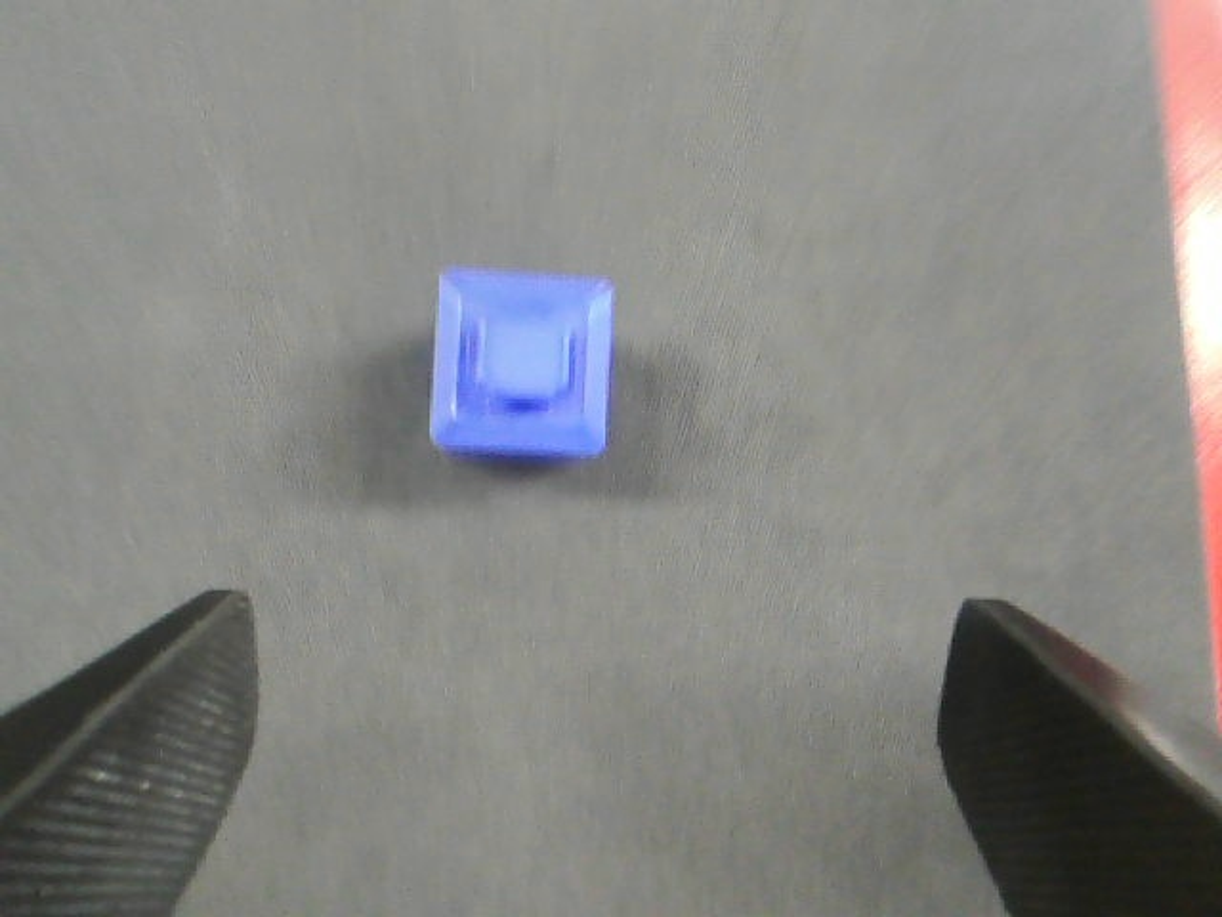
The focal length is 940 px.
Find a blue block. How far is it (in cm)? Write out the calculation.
Location: (524, 339)
Edge pixels: (433, 359), (609, 370)
Span in the image = sqrt((609 - 433)^2 + (370 - 359)^2) = 176 px
Actual span: about 4.5 cm
Distance from the camera = focal length * actual span / span in the image = 940 * 4.5 / 176 = 24.0 cm
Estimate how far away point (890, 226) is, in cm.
33.4
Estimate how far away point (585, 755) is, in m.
0.317
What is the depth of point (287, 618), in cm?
30.7
